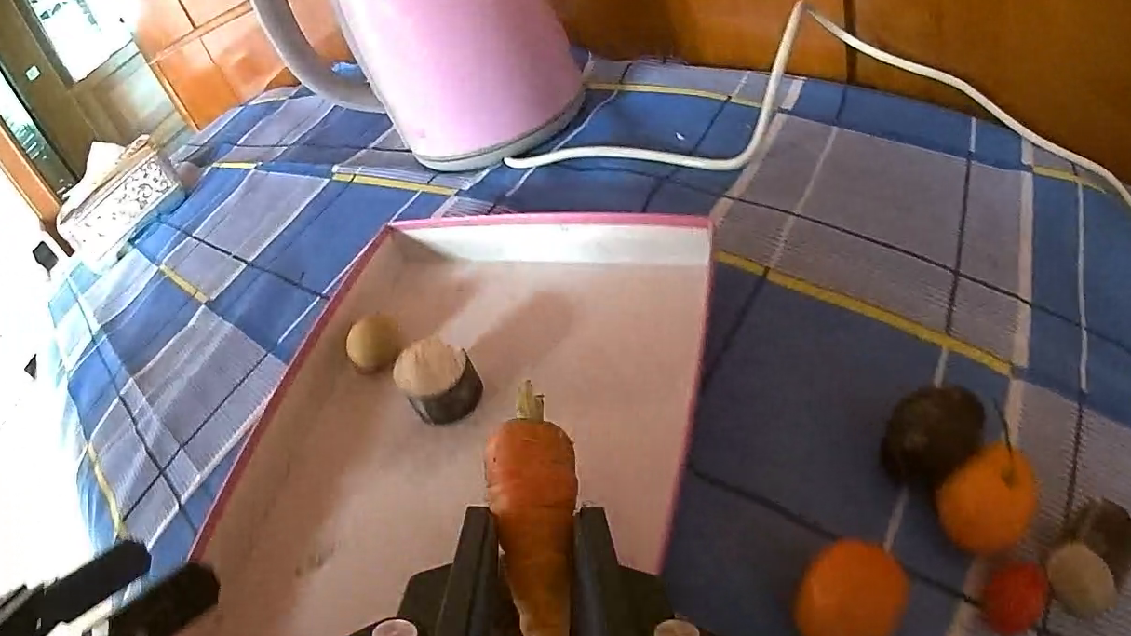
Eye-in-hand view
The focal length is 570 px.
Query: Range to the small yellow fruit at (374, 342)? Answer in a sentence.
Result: The depth is 10.7 inches.
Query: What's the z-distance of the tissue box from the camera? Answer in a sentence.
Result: The depth is 21.2 inches.
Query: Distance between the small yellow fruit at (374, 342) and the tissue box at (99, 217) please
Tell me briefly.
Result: Approximately 22.0 inches.
